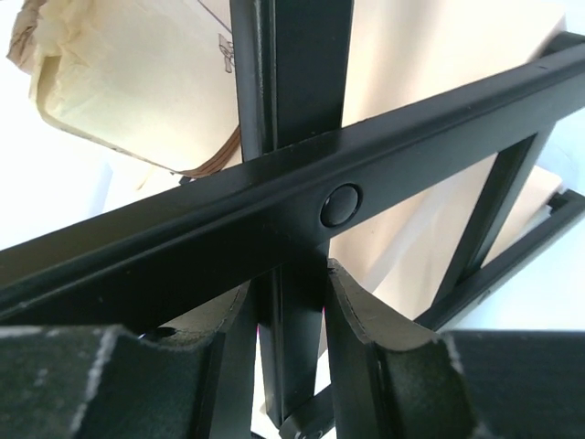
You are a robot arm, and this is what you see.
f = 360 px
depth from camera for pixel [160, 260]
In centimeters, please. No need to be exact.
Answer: about 7 cm
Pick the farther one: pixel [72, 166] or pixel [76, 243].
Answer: pixel [72, 166]
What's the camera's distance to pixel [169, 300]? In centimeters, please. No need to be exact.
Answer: about 8 cm
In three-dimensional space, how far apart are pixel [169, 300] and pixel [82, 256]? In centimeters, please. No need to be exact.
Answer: about 2 cm
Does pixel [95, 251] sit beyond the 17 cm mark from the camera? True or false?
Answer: false
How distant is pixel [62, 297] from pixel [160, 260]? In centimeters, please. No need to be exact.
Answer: about 2 cm
